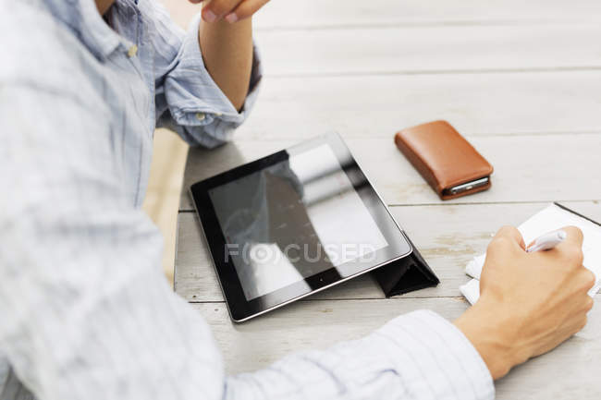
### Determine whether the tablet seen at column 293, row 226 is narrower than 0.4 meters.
yes

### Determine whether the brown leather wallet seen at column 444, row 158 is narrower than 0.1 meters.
yes

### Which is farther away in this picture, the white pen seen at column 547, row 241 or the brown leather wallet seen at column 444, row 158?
Farther: the brown leather wallet

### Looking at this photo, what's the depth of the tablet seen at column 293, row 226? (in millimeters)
Its depth is about 735 millimeters.

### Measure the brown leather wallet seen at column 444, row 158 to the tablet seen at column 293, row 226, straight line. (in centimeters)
Just about 18.6 centimeters.

